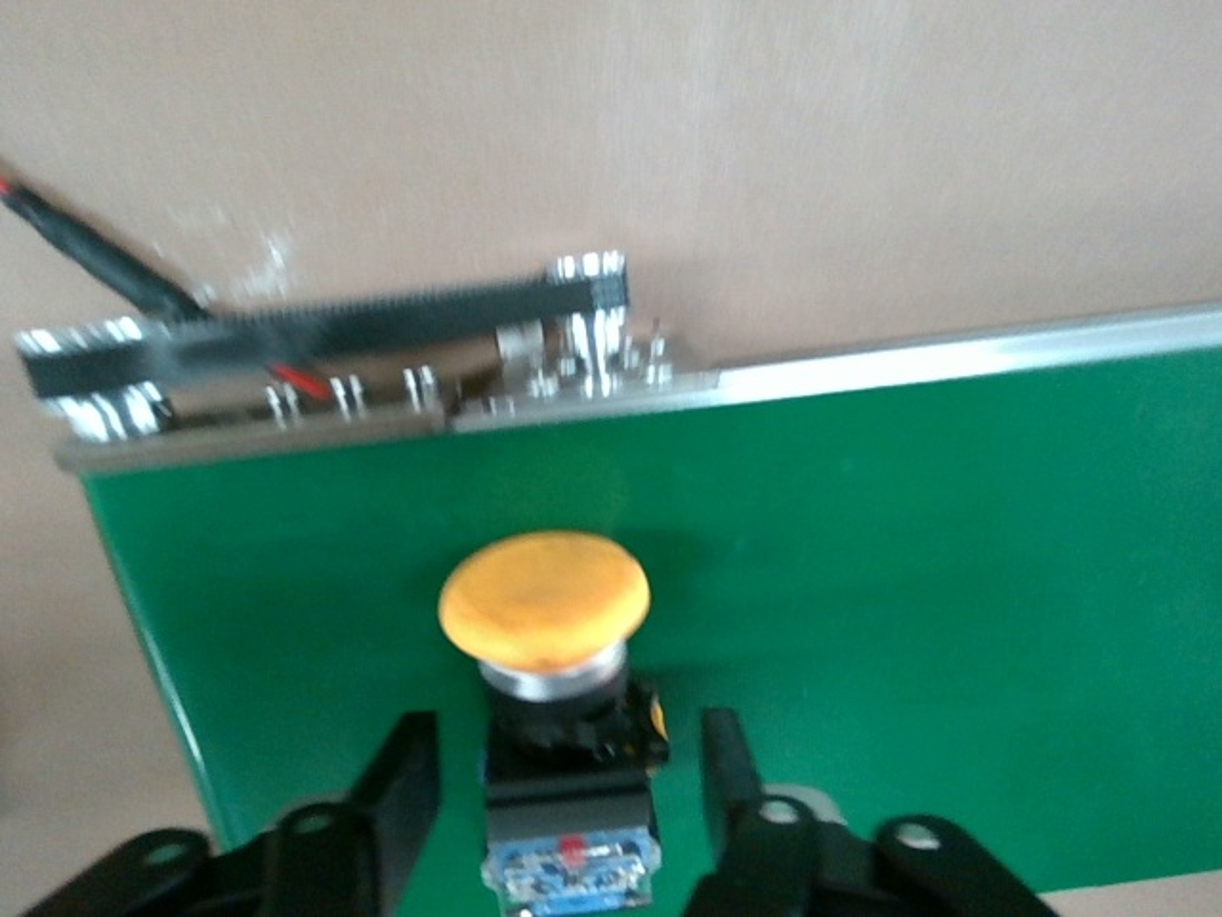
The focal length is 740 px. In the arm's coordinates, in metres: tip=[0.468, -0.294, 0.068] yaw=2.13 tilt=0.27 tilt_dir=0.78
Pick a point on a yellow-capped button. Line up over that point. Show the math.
Yellow-capped button: at (537, 602)
Where the gripper would land: (570, 746)
Offset right in the picture ≈ -0.004 m
Offset up in the picture ≈ 0.040 m
Picture right, in the arm's axes = (cos(yaw), sin(yaw)) = (cos(2.13), sin(2.13)) = (-0.531, 0.848)
Picture up, in the arm's axes = (-sin(yaw), cos(yaw)) = (-0.848, -0.531)
Move = offset right × picture right + offset up × picture up = -0.004 × (-0.531, 0.848) + 0.040 × (-0.848, -0.531) = (-0.032, -0.025) m
Target = tip + move = (0.468, -0.294) + (-0.032, -0.025) = (0.436, -0.319) m
Length of the move = √((-0.032)² + (-0.025)²) = 0.041 m
Lined up already (within 0.02 m)? 0.041 ≥ 0.02, so no
